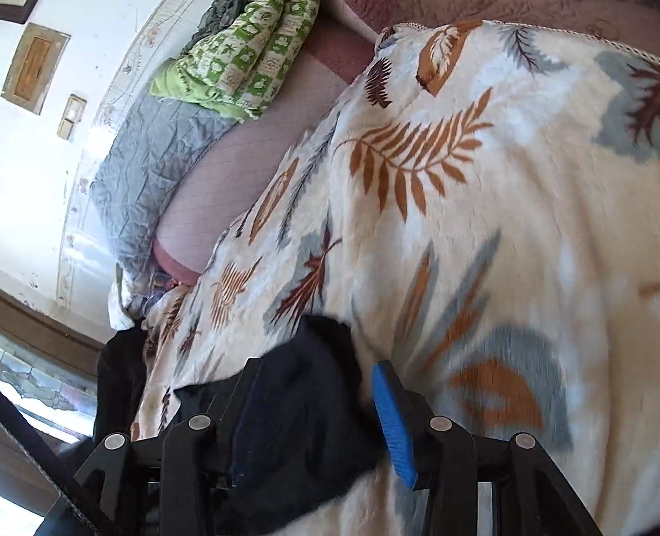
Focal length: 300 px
From where the camera stands, is the surface at (80, 311) or the surface at (215, 346) closer?

the surface at (215, 346)

From where the camera stands, is the surface at (226, 208) or the surface at (225, 265) closer?

the surface at (225, 265)

From where the camera stands, is the surface at (246, 230) or the surface at (366, 516) closer?

the surface at (366, 516)

What's the depth of the surface at (401, 256) in this frame?

approximately 20.8 centimetres

Please compute the straight-line distance between the surface at (226, 208) and the surface at (215, 346).

approximately 38.2 centimetres

